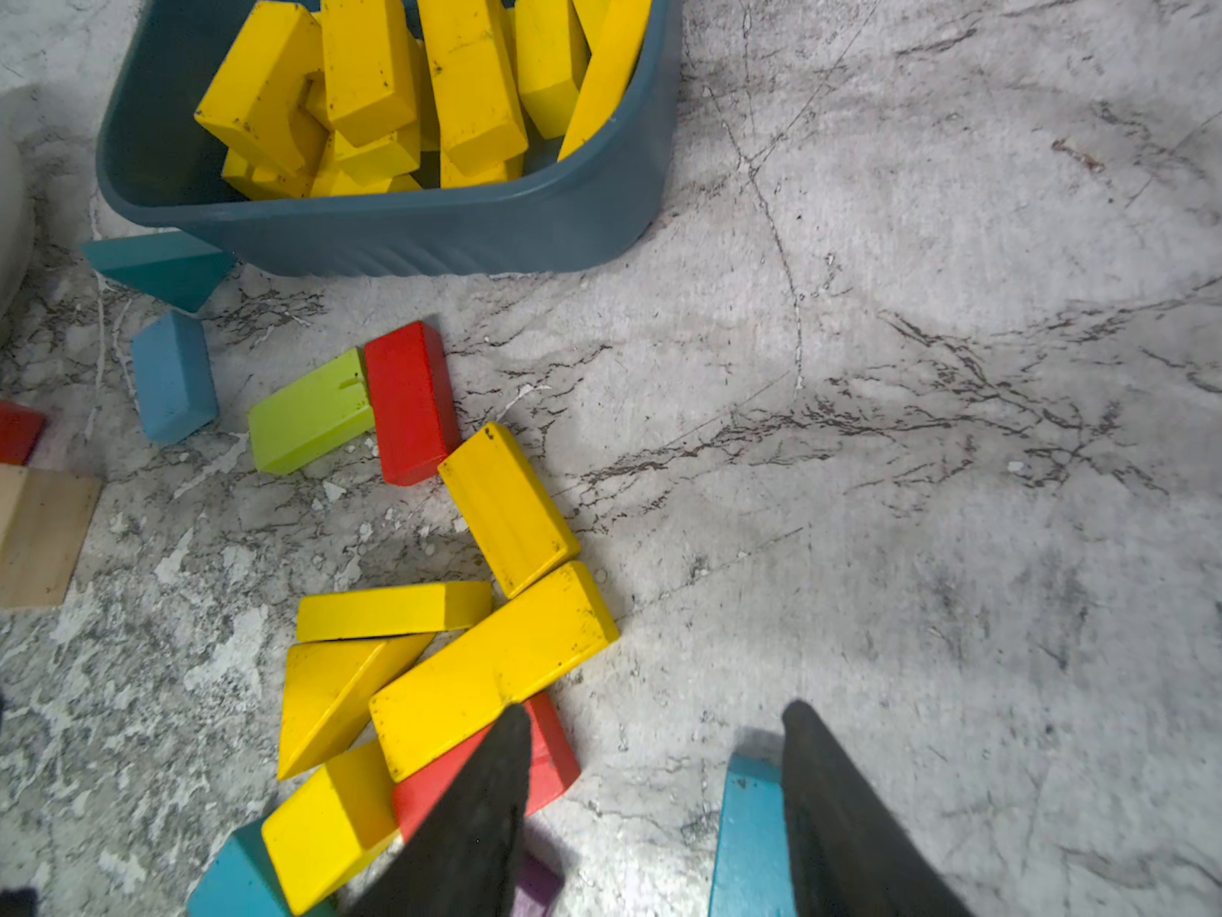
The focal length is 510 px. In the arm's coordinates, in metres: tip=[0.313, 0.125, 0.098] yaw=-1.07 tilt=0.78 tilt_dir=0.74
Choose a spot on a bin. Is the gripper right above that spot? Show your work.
Bin: at (434, 231)
Going straight down, the gripper lands at: (716, 677)
Offset right in the image: about -0.094 m
Offset up in the image: about 0.145 m
Image right, in the arm's axes = (cos(yaw), sin(yaw)) = (cos(-1.07), sin(-1.07)) = (0.480, -0.877)
Image up, in the arm's axes = (-sin(yaw), cos(yaw)) = (0.877, 0.480)
Move = offset right * image right + offset up * image up = -0.094 * (0.480, -0.877) + 0.145 * (0.877, 0.480) = (0.082, 0.152) m
New position = tip + move = (0.313, 0.125) + (0.082, 0.152) = (0.395, 0.277) m
Distance to move = sqrt(0.082^2 + 0.152^2) = 0.173 m
Lined up (within 0.02 m)? 0.173 >= 0.02, so no
